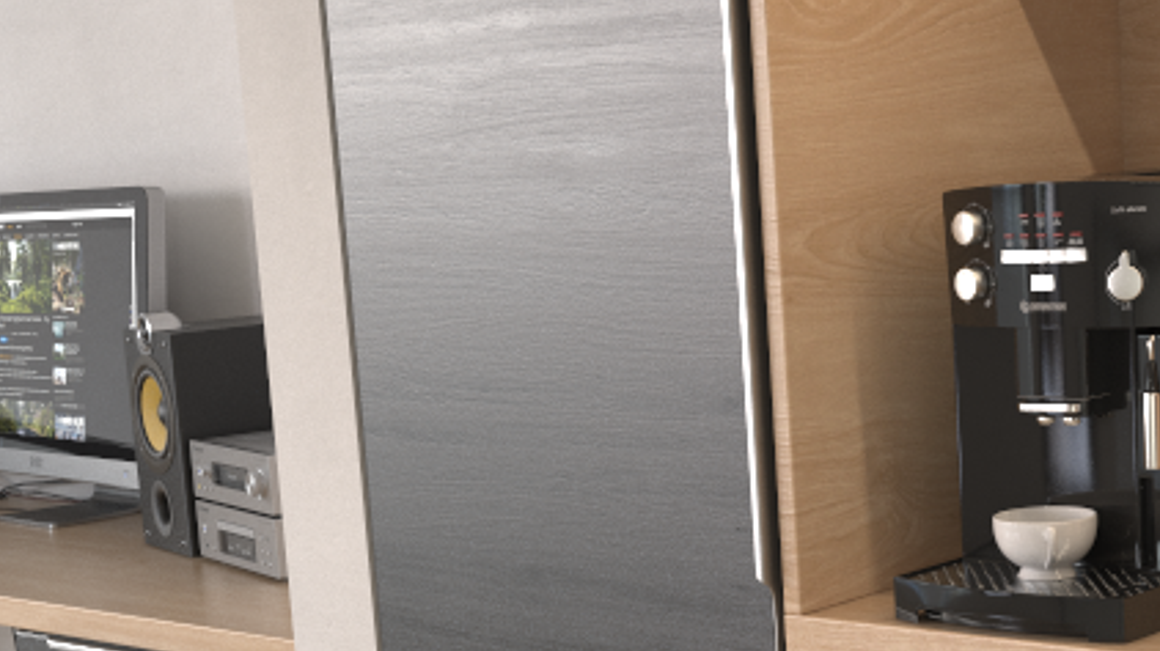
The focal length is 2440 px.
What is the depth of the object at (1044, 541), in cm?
224.2
